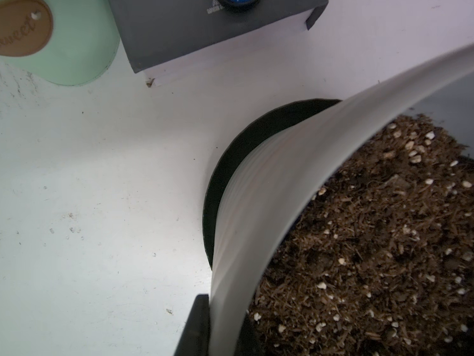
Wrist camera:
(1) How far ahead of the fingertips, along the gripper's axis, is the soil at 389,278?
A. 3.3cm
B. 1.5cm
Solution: A
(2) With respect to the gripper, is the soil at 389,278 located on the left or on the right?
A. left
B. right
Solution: B
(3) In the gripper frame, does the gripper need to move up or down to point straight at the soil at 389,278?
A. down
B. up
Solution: A
